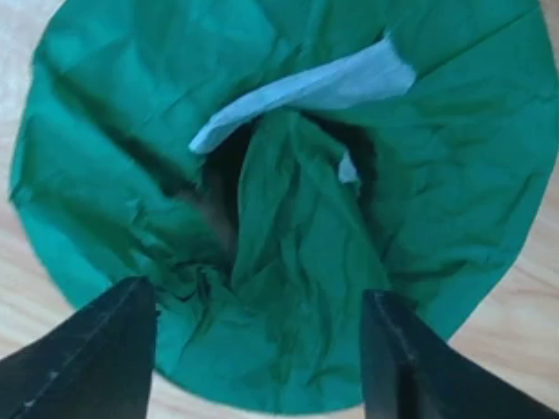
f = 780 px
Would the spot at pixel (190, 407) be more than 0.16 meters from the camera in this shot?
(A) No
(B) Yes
B
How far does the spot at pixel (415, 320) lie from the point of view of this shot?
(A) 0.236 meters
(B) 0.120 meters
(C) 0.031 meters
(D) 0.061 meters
B
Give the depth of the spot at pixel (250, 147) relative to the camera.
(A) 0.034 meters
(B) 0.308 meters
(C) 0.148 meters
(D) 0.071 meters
C
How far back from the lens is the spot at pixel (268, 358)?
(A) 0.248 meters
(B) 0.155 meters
B
